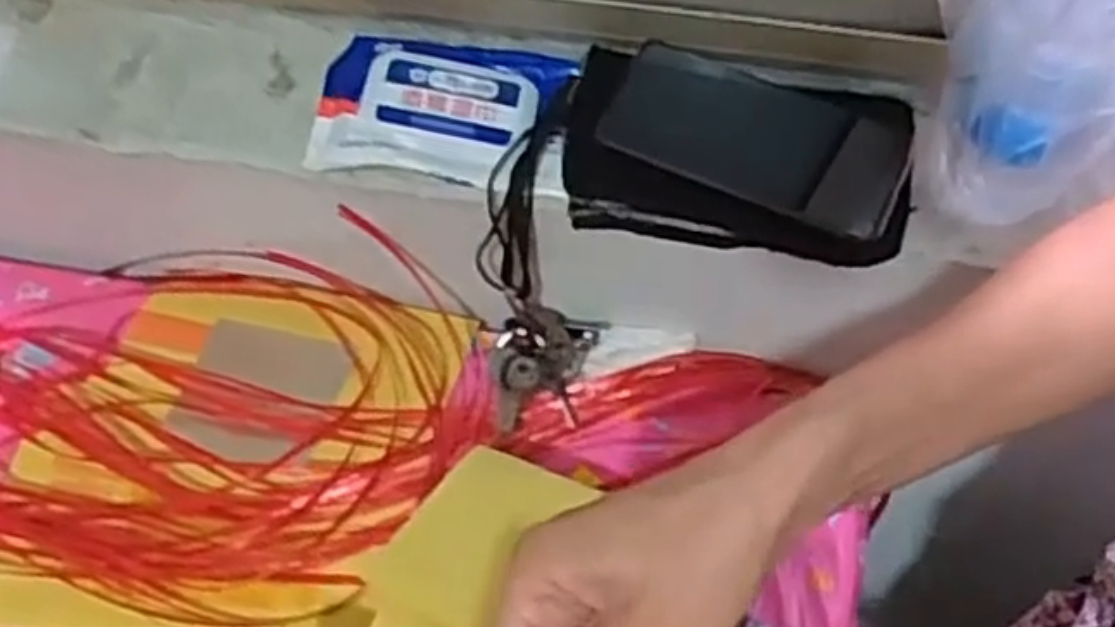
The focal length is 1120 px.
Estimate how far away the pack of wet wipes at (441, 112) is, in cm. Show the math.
Endpoints: (304, 164), (578, 66)
True span ≈ 17.6 cm
Apparent span = √((578 - 304)² + (164 - 66)²) = 291 px
Distance = focal length · true span / apparent span = 1120 · 17.6 / 291 = 67.7 cm
